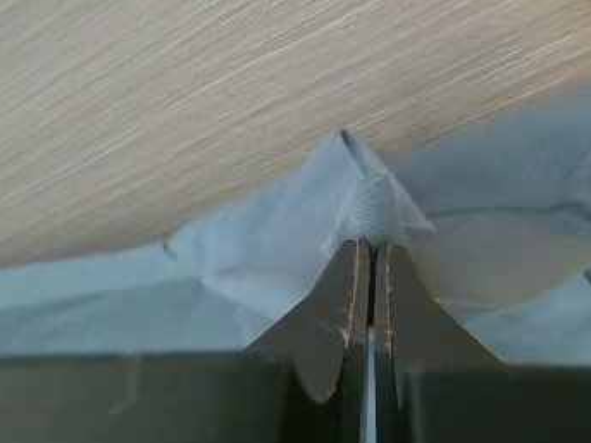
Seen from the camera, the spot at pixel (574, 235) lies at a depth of 311 mm.
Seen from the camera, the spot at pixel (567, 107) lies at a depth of 322 mm.
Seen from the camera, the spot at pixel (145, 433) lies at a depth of 34 mm.
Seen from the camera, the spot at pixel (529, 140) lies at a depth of 329 mm.
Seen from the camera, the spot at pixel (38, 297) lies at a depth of 495 mm.
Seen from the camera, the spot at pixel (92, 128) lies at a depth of 524 mm.
